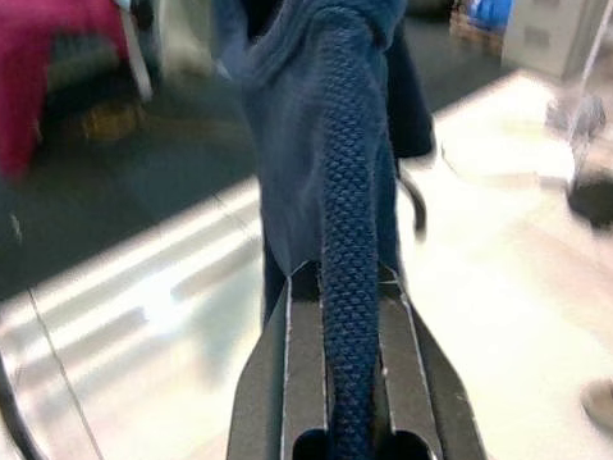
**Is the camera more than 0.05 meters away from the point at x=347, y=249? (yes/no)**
yes

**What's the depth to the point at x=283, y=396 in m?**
roughly 0.066 meters

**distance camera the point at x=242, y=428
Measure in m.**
roughly 0.066 meters

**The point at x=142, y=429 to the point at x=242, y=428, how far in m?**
roughly 0.956 meters

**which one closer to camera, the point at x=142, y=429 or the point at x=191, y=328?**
the point at x=142, y=429

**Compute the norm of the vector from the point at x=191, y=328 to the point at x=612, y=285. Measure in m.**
roughly 0.918 meters

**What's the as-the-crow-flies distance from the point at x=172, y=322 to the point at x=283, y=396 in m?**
roughly 1.073 meters

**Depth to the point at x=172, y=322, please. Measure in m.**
roughly 1.088 meters

